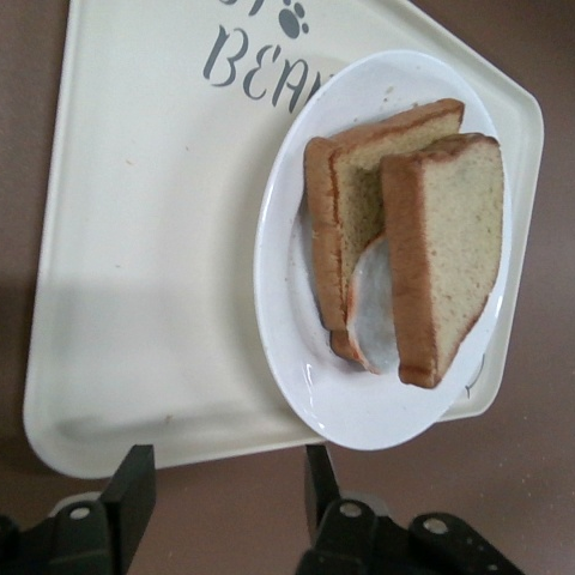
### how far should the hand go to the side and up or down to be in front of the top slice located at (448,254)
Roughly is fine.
11 centimeters to the right / 8 centimeters up.

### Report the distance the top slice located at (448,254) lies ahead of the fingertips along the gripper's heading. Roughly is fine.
7 centimeters.

